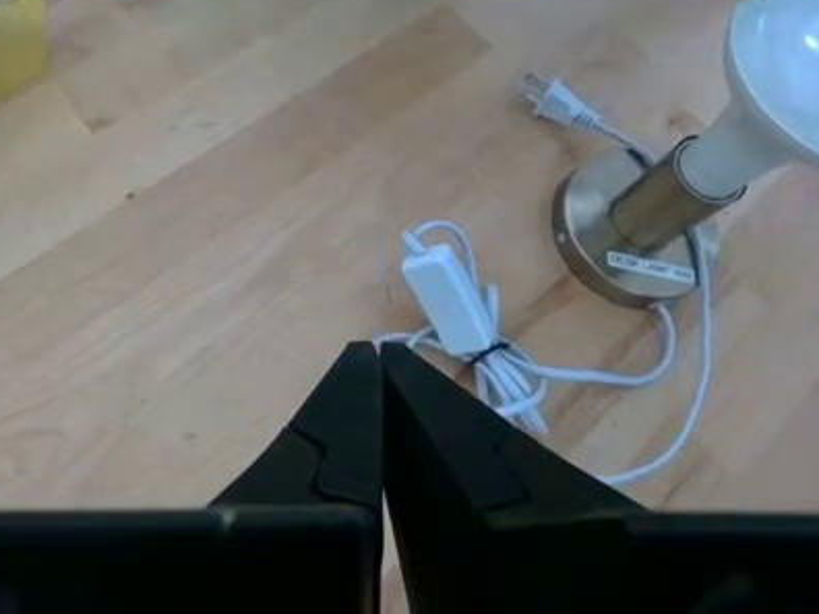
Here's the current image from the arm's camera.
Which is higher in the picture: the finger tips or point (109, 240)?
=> In the picture, point (109, 240) appears higher than the finger tips.
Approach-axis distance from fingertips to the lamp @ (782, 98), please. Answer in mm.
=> The lamp @ (782, 98) is 159mm ahead.
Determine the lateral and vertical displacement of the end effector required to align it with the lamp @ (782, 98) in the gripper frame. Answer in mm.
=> It's 167mm right and 23mm up.
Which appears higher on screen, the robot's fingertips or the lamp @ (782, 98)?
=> In the picture, the lamp @ (782, 98) appears higher than the robot's fingertips.
